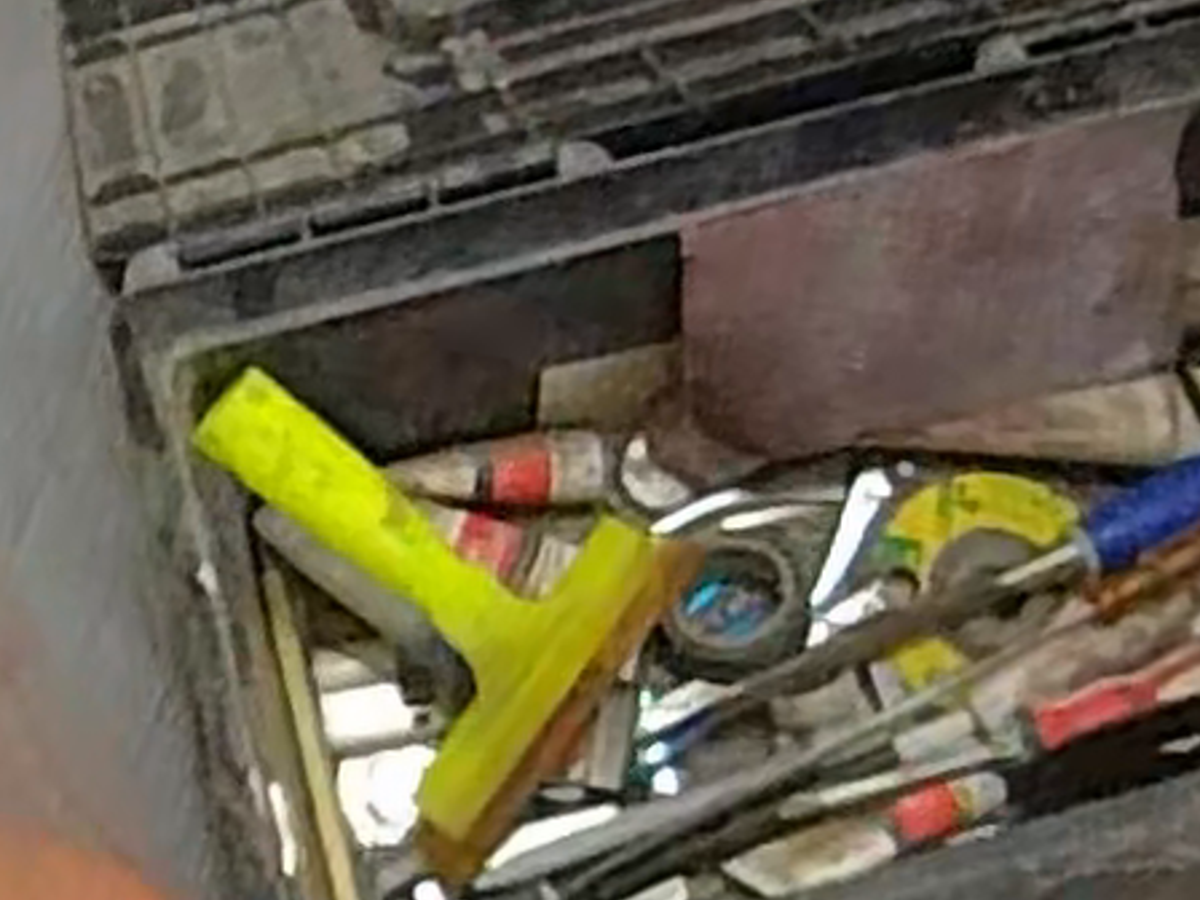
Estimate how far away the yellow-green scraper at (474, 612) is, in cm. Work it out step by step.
Edge pixels: (193, 430), (604, 698)
Real span: about 14.0 cm
Span in pixels = sqrt((604 - 193)^2 + (698 - 430)^2) = 491 px
Focal length: about 1930 px
Distance from the camera = focal length * real span / span in pixels = 1930 * 14.0 / 491 = 55.0 cm
